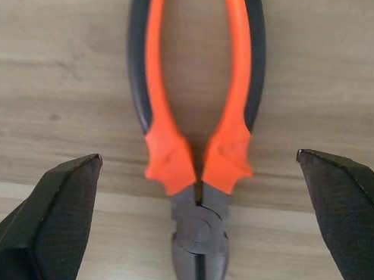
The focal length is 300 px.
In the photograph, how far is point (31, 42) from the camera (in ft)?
0.412

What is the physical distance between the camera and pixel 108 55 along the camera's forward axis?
4.98 inches

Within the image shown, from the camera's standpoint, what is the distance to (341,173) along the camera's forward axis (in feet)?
0.271

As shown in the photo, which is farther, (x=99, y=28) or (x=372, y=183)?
(x=99, y=28)

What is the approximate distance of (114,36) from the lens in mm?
125

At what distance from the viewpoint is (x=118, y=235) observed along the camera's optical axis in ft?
0.517

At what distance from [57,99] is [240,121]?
8.0cm

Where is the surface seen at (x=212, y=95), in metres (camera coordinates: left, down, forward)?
(-0.010, -0.019, 0.128)

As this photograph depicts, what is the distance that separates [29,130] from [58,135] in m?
0.014

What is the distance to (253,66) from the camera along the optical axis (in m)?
0.115

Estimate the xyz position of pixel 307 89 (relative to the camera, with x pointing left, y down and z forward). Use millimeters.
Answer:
(-51, -21, 128)

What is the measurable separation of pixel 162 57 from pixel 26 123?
70mm

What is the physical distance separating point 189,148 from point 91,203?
4.9cm

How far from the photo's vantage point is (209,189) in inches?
4.87

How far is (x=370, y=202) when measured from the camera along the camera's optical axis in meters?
0.071

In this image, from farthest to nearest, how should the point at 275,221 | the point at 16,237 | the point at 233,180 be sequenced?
the point at 275,221 > the point at 233,180 > the point at 16,237

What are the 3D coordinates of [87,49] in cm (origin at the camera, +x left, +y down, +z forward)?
(4.3, -3.9, 12.6)

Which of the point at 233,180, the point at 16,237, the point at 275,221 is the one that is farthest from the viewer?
the point at 275,221

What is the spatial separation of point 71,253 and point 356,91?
126mm

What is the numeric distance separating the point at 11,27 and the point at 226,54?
93mm

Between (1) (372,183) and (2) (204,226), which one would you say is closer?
(1) (372,183)

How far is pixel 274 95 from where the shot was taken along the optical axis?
0.421 feet

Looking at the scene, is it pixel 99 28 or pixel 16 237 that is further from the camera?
pixel 99 28
